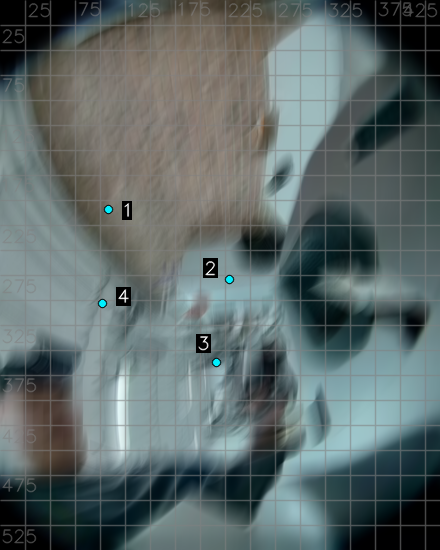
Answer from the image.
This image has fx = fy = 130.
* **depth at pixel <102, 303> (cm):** 142
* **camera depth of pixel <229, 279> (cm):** 89
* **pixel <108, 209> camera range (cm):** 87
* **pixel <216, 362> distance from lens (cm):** 432
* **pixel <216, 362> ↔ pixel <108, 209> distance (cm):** 525
